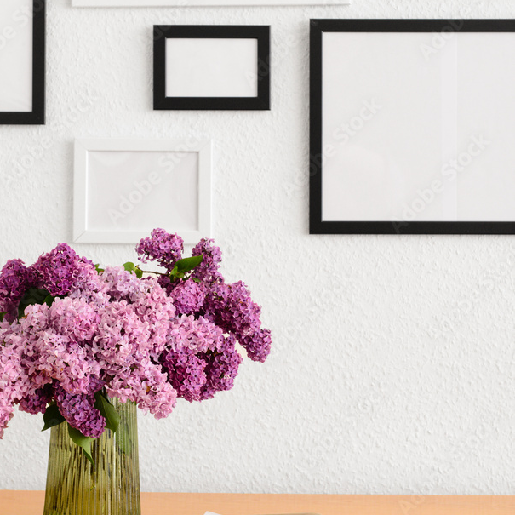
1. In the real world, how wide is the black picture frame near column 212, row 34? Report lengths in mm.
177 millimetres.
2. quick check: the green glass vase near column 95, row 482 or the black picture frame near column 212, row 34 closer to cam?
The green glass vase.
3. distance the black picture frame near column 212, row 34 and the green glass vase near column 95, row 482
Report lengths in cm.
68.2 centimetres.
